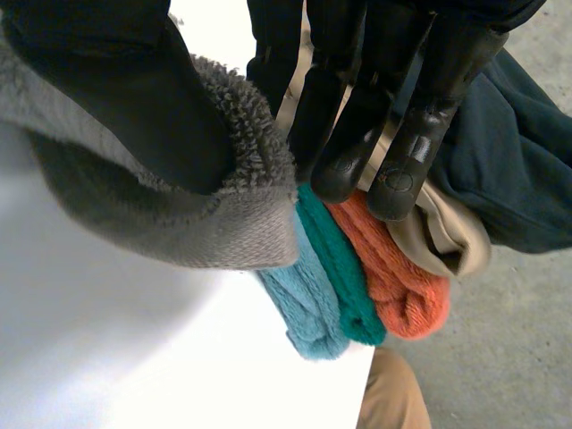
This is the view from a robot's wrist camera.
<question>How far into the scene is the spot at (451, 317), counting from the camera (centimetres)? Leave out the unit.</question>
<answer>71.4</answer>
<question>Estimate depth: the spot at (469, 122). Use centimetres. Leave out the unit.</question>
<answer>18.8</answer>
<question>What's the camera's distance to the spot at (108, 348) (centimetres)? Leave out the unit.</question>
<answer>20.9</answer>
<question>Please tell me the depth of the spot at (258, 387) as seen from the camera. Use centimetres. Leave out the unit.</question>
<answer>27.8</answer>
